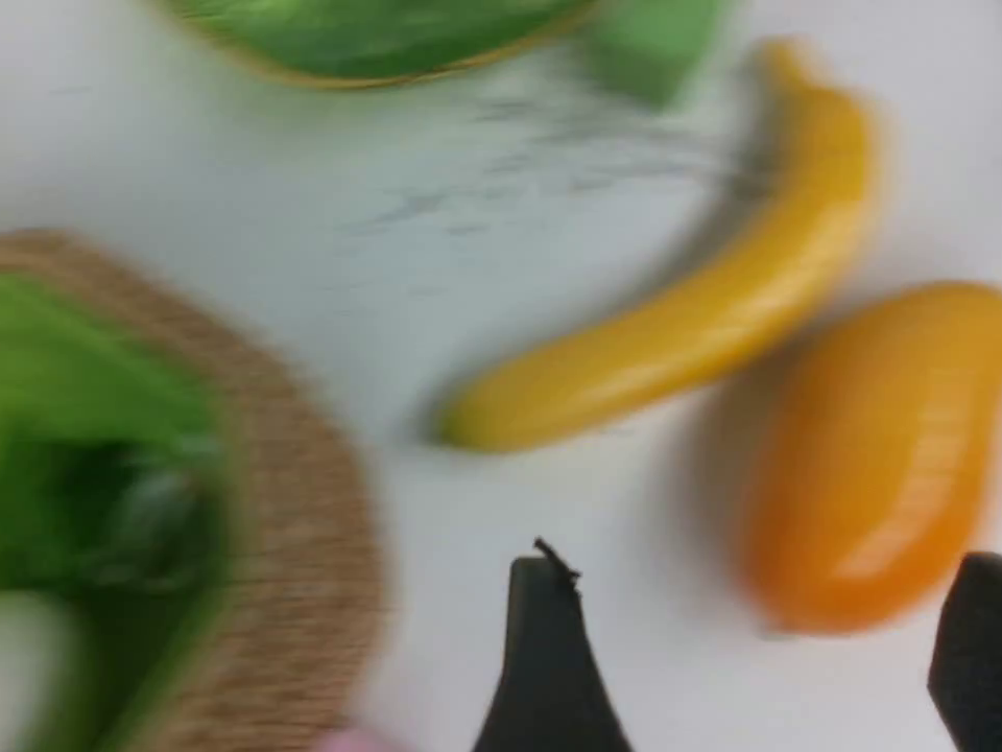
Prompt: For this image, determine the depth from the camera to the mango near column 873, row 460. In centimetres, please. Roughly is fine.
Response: about 26 centimetres

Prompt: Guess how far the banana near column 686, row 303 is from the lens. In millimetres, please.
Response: about 305 millimetres

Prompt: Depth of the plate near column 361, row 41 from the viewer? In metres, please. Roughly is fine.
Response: about 0.36 metres

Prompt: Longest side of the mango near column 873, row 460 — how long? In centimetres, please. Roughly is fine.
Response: about 11 centimetres

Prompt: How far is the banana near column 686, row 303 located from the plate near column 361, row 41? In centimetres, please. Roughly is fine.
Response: about 16 centimetres

